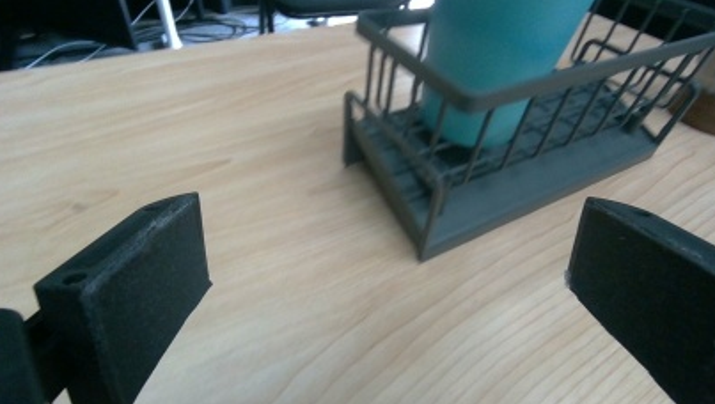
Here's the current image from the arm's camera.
When you look at this picture and think about how far things are from the camera, which would you say is nearer, the surface at (392, 23) or the surface at (556, 9)?

The surface at (556, 9).

Between the surface at (648, 142) and the surface at (197, 41), how far is it?

Approx. 183.2 centimetres.

distance the surface at (267, 381) and the surface at (392, 23)

Approx. 19.4 centimetres.

the depth at the surface at (648, 142)?

Approx. 29.7 centimetres.

Give me the range from the camera to the surface at (628, 358).

Approx. 18.7 centimetres.

